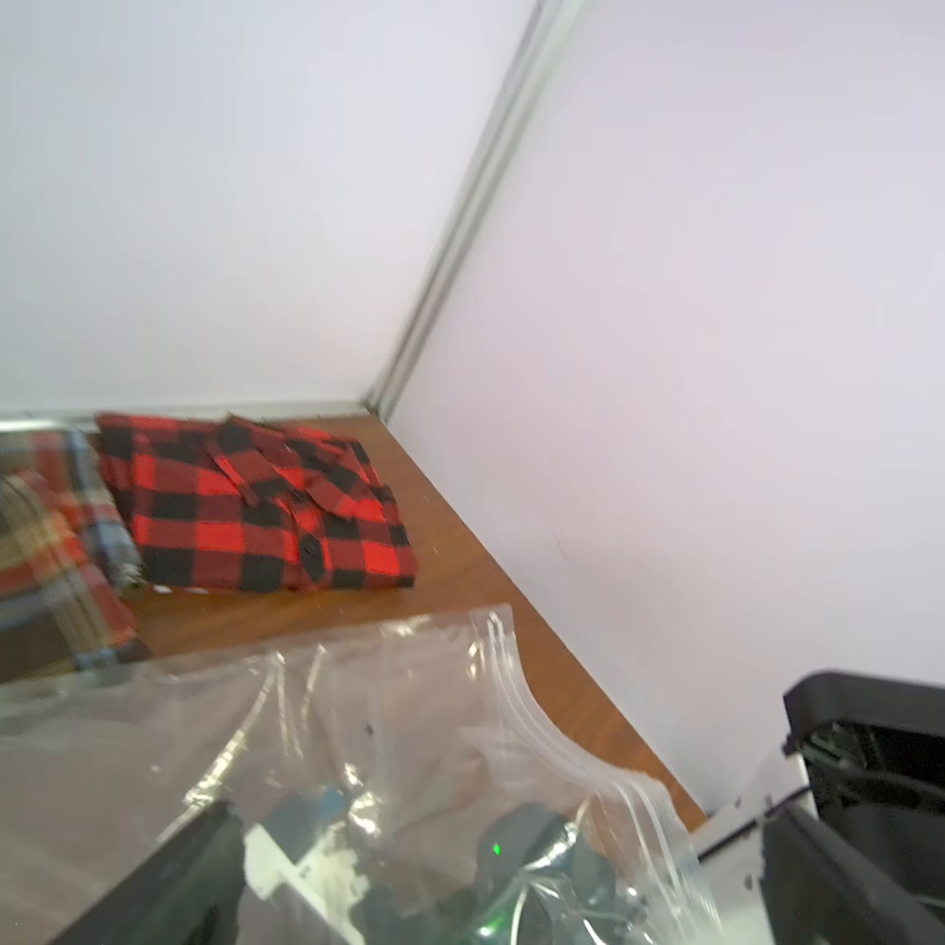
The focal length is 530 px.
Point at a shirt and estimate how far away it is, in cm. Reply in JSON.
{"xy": [253, 506], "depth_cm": 50.1}
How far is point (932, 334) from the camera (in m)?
0.423
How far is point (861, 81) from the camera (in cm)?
41.5
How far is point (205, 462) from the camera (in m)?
0.506
